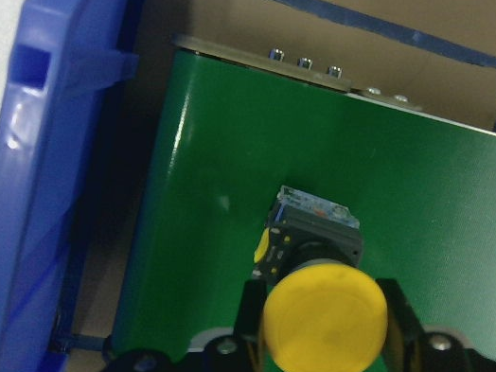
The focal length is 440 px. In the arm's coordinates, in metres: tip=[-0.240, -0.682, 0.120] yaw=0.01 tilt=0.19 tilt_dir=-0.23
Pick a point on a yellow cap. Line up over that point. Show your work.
Yellow cap: at (326, 319)
Where the gripper would land: (319, 307)
Offset right in the image ≈ -0.006 m
Offset up in the image ≈ 0.013 m (as if seen from straight overhead; perspective puts the point's pixel below the landing spot)
Image right, in the arm's axes = (cos(yaw), sin(yaw)) = (cos(0.01), sin(0.01)) = (1.000, 0.010)
Image up, in the arm's axes = (-sin(yaw), cos(yaw)) = (-0.010, 1.000)
Move = offset right × image right + offset up × image up = -0.006 × (1.000, 0.010) + 0.013 × (-0.010, 1.000) = (-0.006, 0.013) m
Goal = tip + move = (-0.240, -0.682) + (-0.006, 0.013) = (-0.246, -0.669) m
Length of the move = √((-0.006)² + 0.013²) = 0.014 m
Lined up before the move (within 0.02 m)? 0.014 < 0.02, so yes
